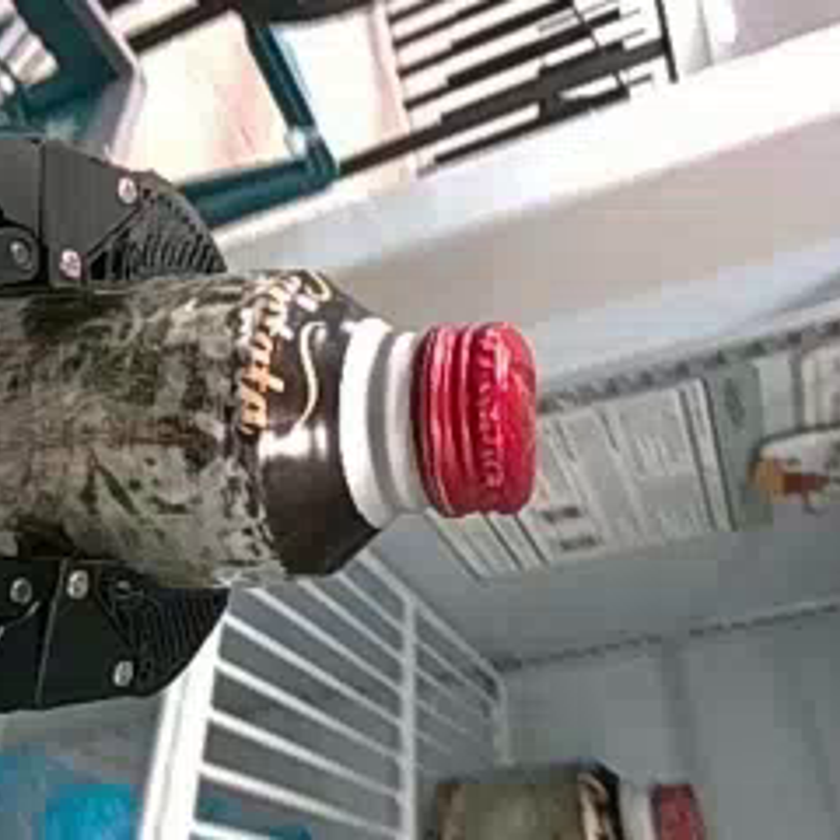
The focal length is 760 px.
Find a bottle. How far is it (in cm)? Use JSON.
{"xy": [190, 428], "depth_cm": 12.0}
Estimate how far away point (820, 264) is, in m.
0.257
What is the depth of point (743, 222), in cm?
24.5
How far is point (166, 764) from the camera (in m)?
0.225
